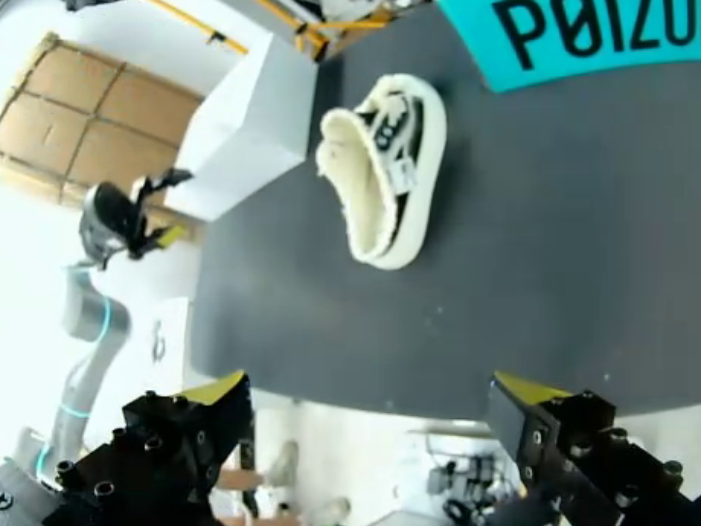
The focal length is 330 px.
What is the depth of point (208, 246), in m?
0.747
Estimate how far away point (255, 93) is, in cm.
47.7
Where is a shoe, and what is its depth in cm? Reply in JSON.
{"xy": [378, 153], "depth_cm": 30.5}
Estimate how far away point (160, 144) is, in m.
1.261
